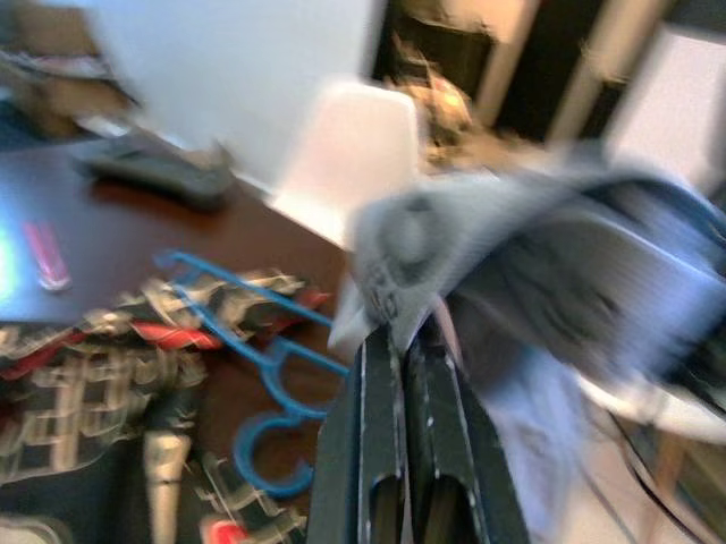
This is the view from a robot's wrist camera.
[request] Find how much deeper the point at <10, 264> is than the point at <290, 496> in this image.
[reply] Approximately 153 mm.
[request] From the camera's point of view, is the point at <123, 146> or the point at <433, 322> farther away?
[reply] The point at <123, 146>.
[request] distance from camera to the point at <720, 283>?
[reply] Approximately 100 mm.
